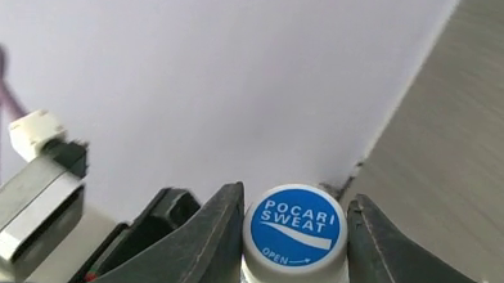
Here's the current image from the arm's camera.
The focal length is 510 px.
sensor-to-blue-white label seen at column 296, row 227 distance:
0.132 metres.
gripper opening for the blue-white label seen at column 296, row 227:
0.023 metres.
